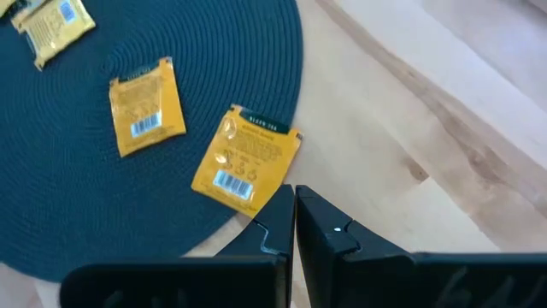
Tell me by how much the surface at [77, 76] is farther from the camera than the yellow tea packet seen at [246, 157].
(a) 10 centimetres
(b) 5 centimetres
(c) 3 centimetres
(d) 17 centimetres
b
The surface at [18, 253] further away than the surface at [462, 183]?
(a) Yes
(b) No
a
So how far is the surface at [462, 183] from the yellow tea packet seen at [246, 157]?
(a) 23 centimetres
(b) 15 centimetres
b
